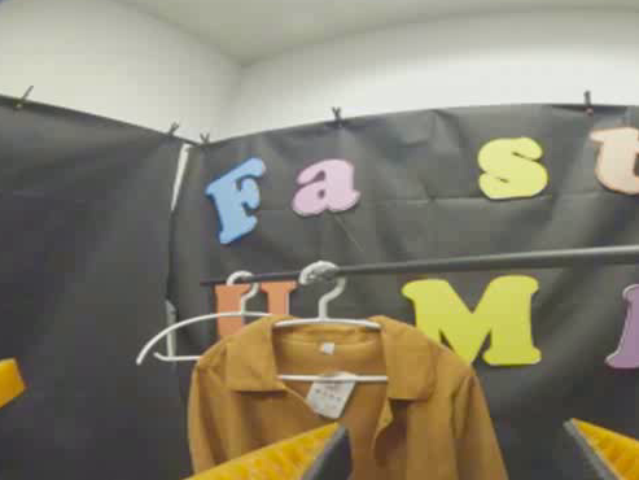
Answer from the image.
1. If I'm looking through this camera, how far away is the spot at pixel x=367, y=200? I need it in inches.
43.8 inches
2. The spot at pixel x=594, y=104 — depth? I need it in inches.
33.2 inches
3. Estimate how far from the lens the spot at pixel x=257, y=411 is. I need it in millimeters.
485 millimeters
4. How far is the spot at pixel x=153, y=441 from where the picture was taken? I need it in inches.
40.0 inches
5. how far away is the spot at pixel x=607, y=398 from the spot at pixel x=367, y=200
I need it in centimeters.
88.3 centimeters
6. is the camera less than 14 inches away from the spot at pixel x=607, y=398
No
